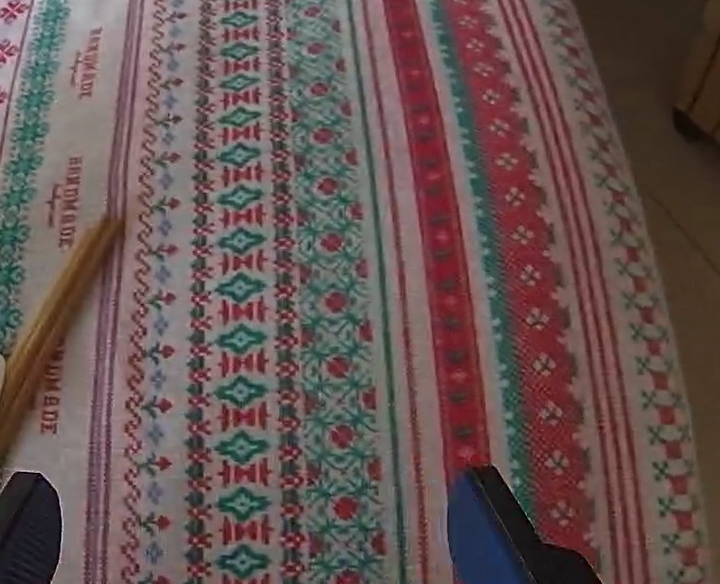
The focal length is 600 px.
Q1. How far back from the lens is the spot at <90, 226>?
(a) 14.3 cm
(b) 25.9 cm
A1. b

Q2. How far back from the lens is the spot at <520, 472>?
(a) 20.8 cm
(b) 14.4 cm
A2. a

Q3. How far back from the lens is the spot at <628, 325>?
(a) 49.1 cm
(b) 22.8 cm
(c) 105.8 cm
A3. b

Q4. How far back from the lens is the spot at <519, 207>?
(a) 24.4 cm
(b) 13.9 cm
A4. a

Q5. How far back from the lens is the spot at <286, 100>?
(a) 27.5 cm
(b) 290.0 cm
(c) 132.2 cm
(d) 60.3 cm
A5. a

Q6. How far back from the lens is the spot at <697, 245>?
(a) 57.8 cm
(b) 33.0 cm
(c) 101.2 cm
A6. a

